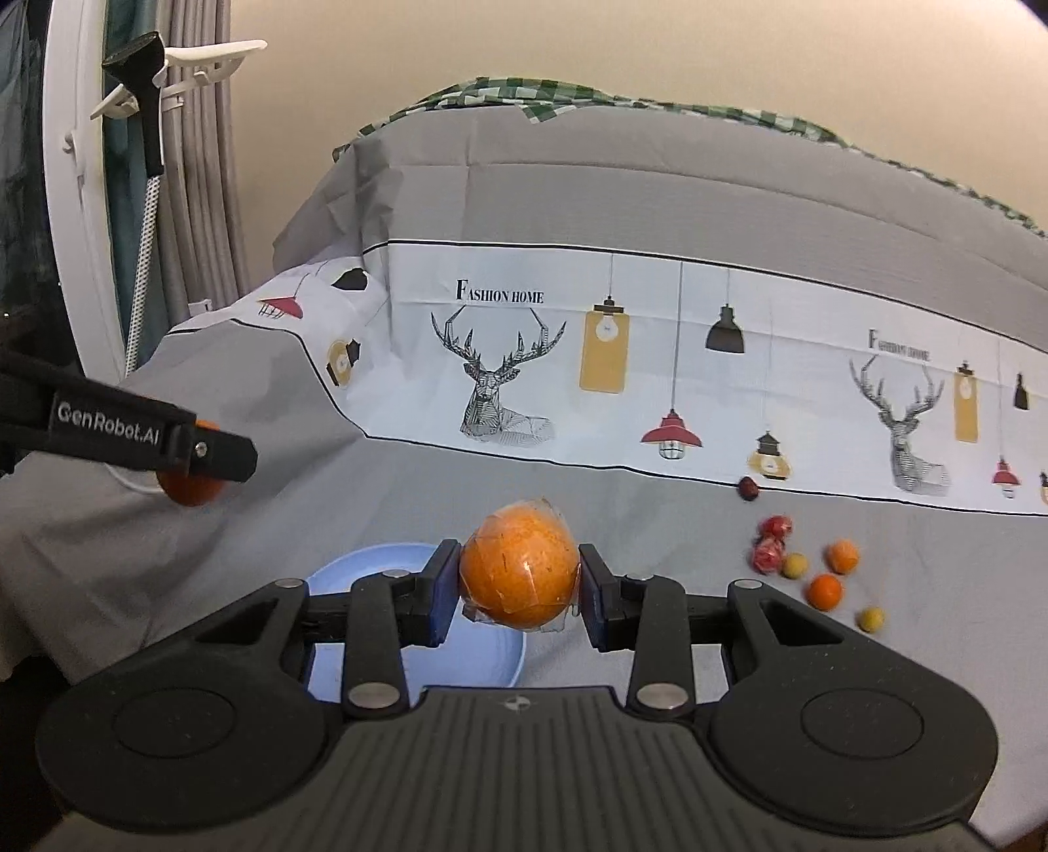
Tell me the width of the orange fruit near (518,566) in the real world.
It's about 3.3 centimeters across.
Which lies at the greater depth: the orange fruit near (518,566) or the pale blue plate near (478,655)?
That would be the pale blue plate.
